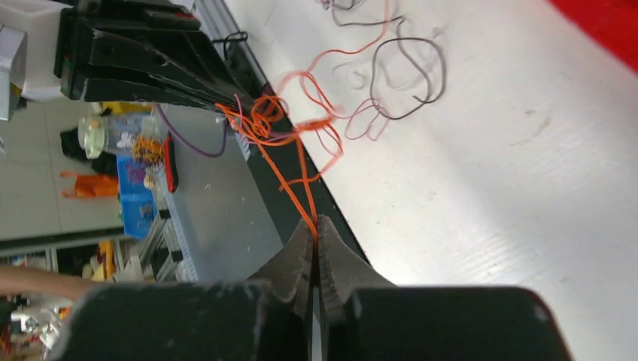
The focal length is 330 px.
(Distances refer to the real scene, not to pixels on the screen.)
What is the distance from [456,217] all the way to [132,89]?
305 millimetres

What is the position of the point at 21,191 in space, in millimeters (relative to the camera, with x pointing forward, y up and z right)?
(2245, -55, -2081)

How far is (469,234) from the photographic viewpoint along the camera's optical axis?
1.034ft

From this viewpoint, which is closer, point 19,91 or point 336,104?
point 19,91

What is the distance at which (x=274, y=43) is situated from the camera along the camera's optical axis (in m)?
0.520

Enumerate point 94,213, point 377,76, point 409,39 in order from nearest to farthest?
point 409,39 < point 377,76 < point 94,213

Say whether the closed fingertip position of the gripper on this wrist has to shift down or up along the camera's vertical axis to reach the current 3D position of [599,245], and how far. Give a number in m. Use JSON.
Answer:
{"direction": "down", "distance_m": 0.030}

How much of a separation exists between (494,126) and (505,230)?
0.312 ft

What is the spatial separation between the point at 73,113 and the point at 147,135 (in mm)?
2458

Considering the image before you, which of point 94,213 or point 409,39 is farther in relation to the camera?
point 94,213

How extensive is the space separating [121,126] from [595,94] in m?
0.927

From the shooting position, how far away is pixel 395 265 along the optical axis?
374mm

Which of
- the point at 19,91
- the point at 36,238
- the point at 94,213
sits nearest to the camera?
the point at 19,91

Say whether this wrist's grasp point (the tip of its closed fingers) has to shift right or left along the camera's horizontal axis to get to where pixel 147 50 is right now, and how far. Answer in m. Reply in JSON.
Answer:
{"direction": "left", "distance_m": 0.116}

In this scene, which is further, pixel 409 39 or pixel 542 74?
pixel 409 39

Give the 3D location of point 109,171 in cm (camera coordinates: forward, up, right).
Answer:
(257.8, 9.3, -168.1)

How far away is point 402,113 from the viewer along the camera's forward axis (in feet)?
1.187

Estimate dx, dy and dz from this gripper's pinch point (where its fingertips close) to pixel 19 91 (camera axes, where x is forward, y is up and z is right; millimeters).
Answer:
(42, 72, -176)

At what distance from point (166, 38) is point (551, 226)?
1.120 feet

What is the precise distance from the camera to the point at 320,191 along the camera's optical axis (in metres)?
0.459

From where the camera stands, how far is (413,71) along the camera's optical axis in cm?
35.2

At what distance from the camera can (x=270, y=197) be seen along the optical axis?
1.772ft

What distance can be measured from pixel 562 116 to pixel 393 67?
17.5 centimetres

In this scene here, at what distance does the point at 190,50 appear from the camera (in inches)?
10.27

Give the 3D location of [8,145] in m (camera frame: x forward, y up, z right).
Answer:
(2.319, 0.273, -2.239)

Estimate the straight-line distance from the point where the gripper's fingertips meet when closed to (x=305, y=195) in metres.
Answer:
0.330

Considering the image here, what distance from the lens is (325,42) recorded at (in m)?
0.441
